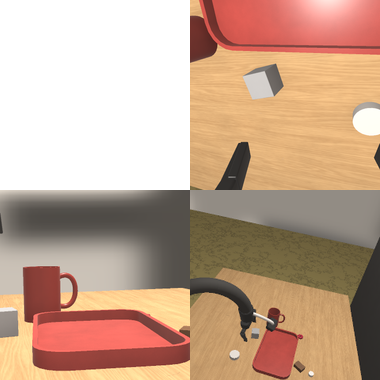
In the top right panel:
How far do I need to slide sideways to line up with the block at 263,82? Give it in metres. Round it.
0.06 m to the left.
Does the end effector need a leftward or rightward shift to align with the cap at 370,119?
Right.
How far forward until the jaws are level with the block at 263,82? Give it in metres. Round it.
0.13 m.
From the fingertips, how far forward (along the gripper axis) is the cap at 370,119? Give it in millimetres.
96 mm.
